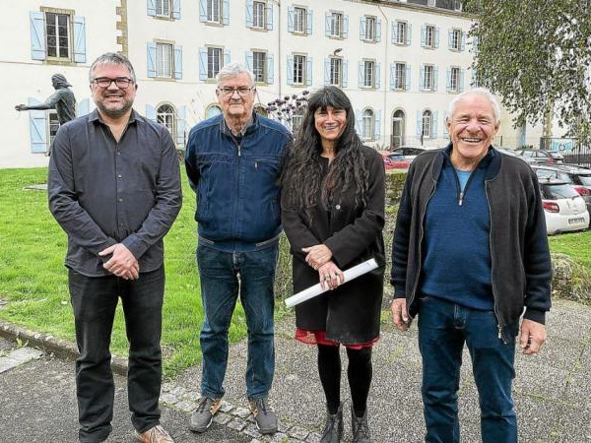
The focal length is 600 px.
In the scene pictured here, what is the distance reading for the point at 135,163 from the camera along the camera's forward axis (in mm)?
3245

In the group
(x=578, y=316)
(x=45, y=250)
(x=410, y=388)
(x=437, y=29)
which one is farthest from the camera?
(x=437, y=29)

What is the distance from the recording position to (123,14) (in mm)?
26563

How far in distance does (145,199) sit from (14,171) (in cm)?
1498

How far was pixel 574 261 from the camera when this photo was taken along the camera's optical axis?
762 centimetres

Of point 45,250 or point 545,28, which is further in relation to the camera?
point 545,28

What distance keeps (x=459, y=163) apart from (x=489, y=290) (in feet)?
2.03

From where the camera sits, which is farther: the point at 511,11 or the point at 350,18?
the point at 350,18

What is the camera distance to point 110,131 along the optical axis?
10.7 ft

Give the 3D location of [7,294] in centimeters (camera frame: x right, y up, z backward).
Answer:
(-298, -76, -625)

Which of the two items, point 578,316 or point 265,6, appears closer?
point 578,316

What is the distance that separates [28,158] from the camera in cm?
2509

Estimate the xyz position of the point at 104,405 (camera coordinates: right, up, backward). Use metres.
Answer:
(-1.07, -1.04, -3.40)

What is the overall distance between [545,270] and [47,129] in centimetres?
2586

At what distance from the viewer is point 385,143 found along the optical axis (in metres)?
38.3

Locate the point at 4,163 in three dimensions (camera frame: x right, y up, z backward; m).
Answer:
(-11.84, 2.35, -24.61)

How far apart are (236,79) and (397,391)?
238cm

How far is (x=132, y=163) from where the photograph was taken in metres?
3.24

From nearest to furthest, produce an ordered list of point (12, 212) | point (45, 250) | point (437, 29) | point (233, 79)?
point (233, 79)
point (45, 250)
point (12, 212)
point (437, 29)

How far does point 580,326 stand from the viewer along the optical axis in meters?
5.98

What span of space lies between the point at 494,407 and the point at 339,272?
982mm

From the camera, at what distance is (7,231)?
9.30 m

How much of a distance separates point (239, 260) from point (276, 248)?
0.25 metres
